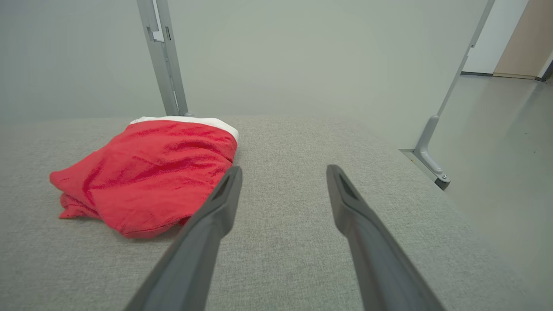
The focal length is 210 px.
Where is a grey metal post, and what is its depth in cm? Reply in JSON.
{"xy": [162, 49], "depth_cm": 61.6}
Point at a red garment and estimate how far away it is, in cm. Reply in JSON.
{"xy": [139, 186], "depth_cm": 21.4}
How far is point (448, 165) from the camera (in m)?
1.35
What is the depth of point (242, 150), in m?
0.32
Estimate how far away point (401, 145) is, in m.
0.91
